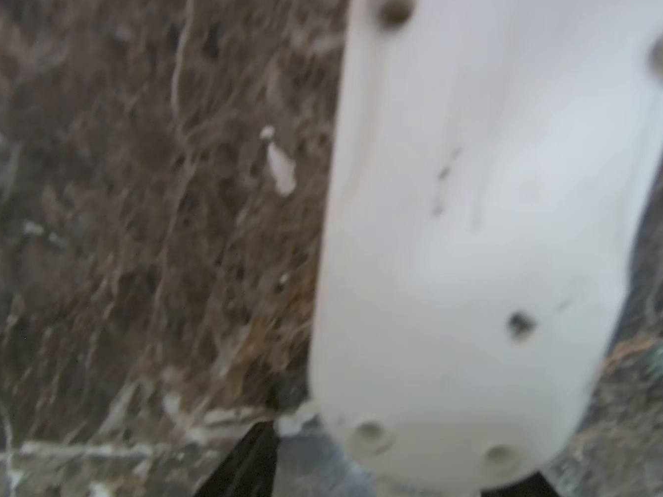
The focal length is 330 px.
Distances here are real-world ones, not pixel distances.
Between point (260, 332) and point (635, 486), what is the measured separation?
11.7 centimetres

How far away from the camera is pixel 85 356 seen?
104 millimetres

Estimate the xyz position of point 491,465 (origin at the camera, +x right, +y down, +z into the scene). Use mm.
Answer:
(29, 37, 58)

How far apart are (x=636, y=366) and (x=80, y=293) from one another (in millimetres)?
150

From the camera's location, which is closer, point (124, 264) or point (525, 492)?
point (525, 492)

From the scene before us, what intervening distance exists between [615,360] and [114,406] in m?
0.14

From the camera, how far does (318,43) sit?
0.245 ft

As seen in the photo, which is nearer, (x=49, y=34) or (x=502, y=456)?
(x=502, y=456)

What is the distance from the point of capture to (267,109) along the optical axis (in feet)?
0.26

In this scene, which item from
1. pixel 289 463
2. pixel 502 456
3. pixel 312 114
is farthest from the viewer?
pixel 289 463

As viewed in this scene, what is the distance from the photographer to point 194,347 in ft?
0.32

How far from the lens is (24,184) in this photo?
95 millimetres

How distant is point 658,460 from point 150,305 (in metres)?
0.15

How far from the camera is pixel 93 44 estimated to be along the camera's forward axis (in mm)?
83

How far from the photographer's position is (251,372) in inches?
3.83

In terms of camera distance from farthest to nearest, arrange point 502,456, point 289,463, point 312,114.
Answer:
point 289,463, point 312,114, point 502,456

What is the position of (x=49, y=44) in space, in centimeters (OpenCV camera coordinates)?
(-6.3, -4.3, 8.5)

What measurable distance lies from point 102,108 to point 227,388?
7.3cm

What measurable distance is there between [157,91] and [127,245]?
0.04m

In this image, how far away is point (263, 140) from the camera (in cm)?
8.2

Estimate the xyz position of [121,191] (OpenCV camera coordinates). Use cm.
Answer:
(-5.1, -1.3, 9.1)

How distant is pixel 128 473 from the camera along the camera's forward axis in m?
0.11

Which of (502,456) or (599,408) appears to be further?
(599,408)
